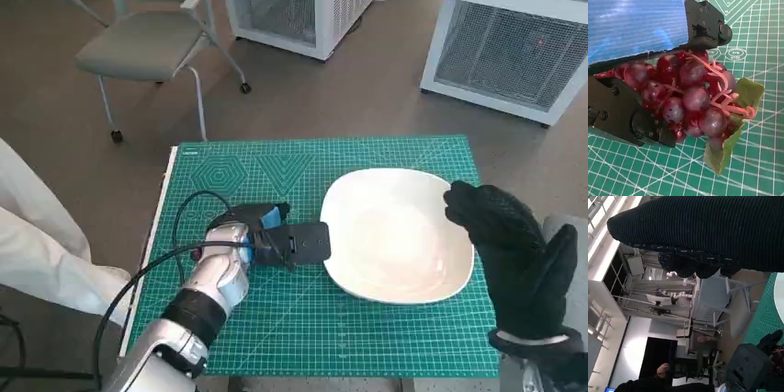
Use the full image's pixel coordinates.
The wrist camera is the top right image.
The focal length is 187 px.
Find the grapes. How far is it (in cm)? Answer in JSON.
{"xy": [687, 97], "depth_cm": 11.3}
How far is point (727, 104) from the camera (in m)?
0.117
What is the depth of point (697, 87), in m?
0.113
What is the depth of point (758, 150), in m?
0.132
